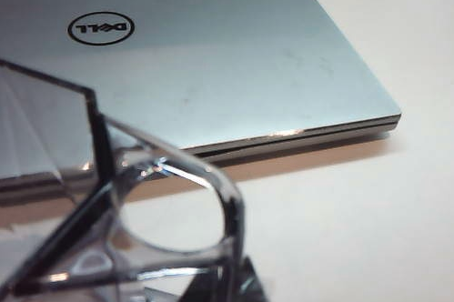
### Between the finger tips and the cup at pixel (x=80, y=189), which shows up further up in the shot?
the cup at pixel (x=80, y=189)

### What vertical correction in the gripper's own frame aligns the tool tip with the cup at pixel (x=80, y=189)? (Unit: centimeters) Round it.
5 centimeters down

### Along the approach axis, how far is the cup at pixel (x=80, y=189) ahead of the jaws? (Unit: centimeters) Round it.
9 centimeters

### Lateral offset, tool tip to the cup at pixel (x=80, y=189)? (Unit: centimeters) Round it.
8 centimeters to the left

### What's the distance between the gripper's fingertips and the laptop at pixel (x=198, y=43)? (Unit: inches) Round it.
8 inches

